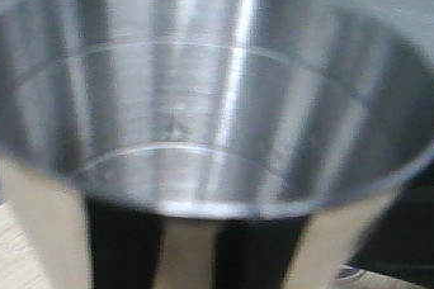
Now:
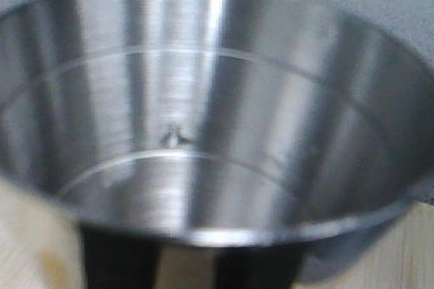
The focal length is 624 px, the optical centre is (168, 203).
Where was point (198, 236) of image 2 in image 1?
moved
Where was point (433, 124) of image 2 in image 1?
on the gripper
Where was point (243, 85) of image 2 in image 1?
moved
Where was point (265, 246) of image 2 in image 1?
on the gripper
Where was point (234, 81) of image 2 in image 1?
moved
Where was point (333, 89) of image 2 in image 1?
moved
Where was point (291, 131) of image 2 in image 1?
moved
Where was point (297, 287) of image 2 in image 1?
on the gripper
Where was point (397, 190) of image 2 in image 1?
on the gripper
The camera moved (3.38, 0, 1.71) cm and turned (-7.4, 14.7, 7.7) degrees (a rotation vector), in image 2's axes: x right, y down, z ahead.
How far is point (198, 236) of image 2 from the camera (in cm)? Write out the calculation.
In image 1: it moved, so can't triangulate
Depth by eye ≈ 5.9 cm
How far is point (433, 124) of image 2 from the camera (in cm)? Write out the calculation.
In image 1: it moves with the camera, so can't triangulate
Depth by eye ≈ 8.6 cm
